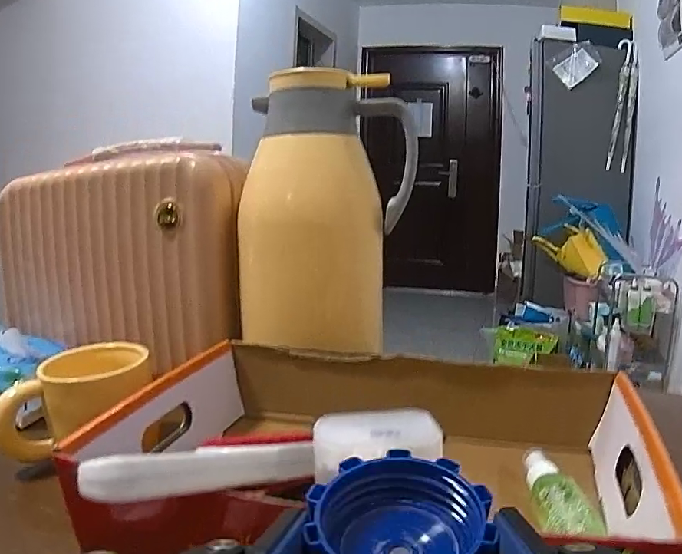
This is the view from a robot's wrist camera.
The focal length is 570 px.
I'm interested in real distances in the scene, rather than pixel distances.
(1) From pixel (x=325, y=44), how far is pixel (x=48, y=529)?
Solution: 4.24 m
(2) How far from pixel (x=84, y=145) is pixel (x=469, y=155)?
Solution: 2.95 m
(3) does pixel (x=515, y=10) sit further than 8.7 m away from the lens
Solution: no
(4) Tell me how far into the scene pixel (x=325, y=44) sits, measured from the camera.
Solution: 4.10 m
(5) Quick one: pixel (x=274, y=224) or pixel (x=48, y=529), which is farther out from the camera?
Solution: pixel (x=274, y=224)
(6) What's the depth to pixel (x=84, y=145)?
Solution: 3.04 m
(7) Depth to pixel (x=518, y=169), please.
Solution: 4.43 m
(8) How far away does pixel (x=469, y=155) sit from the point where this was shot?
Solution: 4.56 m
